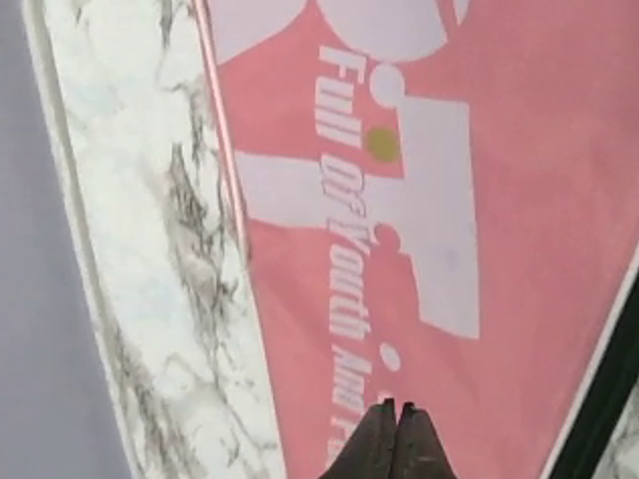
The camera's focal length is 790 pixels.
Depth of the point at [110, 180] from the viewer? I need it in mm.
387 millimeters
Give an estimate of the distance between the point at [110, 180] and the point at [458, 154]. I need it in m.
0.201 meters
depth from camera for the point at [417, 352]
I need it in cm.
28.6 centimeters
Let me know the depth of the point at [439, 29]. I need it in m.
0.229 meters
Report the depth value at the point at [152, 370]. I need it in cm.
44.0 centimeters
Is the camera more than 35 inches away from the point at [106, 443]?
No
